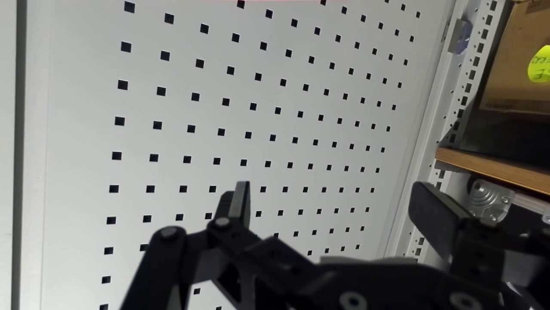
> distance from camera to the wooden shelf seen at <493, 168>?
47.5 cm
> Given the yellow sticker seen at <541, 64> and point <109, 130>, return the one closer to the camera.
Point <109, 130>
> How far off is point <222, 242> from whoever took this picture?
10.3 cm
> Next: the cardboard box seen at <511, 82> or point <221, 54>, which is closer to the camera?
Point <221, 54>
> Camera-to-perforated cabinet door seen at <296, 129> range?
41.4 cm
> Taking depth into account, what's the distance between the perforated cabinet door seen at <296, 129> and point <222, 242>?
32.2 cm
